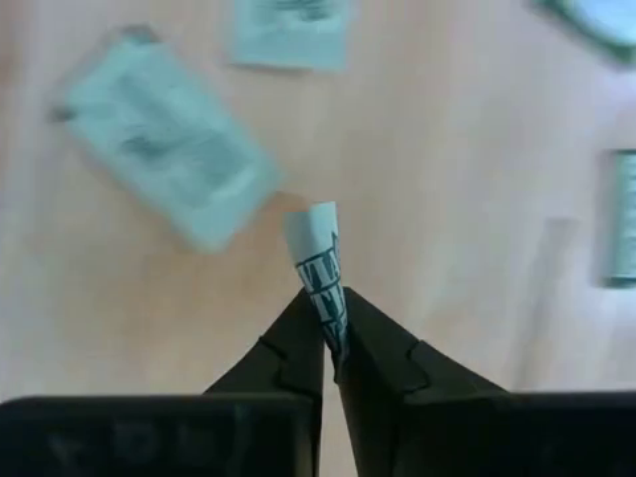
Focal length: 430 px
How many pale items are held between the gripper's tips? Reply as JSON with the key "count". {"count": 1}
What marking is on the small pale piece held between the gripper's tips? It has dark, angular lines or lettering printed on it.
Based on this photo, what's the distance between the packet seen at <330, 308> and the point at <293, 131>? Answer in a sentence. Between the packet seen at <330, 308> and the point at <293, 131>, the distance is 6.9 cm.
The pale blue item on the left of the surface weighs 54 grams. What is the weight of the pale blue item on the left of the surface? 54 grams
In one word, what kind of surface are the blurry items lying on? Tabletop
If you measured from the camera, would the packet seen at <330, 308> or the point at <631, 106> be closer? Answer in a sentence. Depth-wise, of the packet seen at <330, 308> and the point at <631, 106>, the nearer is the packet seen at <330, 308>.
